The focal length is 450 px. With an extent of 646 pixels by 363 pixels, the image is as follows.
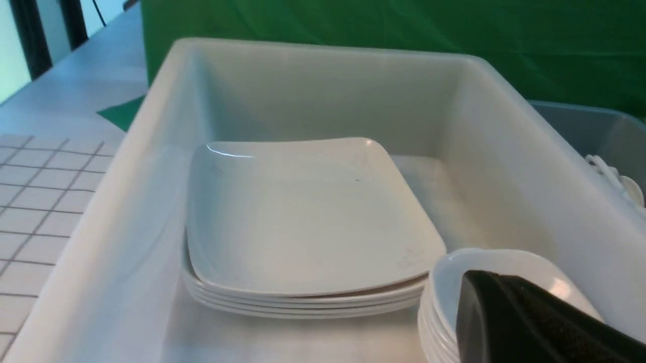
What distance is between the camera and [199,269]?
0.387 metres

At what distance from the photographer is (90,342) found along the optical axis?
0.248m

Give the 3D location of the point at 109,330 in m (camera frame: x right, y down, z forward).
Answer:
(-0.128, 0.085, 0.271)

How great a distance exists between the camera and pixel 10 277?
0.422m

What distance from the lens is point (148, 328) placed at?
0.341 metres

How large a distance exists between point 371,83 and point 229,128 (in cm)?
19.5

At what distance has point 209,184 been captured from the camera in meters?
0.496

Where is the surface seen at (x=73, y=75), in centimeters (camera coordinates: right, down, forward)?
(-41.9, -18.7, 76.4)

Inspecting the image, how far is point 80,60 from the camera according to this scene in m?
0.814

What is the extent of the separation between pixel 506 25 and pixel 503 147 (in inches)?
7.55

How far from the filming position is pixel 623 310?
33.0 cm

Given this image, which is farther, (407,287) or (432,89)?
(432,89)

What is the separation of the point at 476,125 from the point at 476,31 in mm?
132

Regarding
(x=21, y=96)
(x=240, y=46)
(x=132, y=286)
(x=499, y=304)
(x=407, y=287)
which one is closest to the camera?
(x=499, y=304)

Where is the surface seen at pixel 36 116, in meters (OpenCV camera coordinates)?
(-0.410, -0.101, 0.649)

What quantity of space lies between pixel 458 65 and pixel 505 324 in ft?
1.781

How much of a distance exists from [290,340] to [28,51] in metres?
0.798

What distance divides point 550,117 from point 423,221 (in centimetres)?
29.1

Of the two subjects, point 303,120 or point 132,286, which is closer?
point 132,286

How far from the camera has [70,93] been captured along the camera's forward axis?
71.5 cm

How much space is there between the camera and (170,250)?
15.74 inches

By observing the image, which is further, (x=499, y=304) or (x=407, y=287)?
(x=407, y=287)

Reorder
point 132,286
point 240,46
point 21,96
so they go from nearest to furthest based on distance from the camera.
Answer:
point 132,286
point 240,46
point 21,96
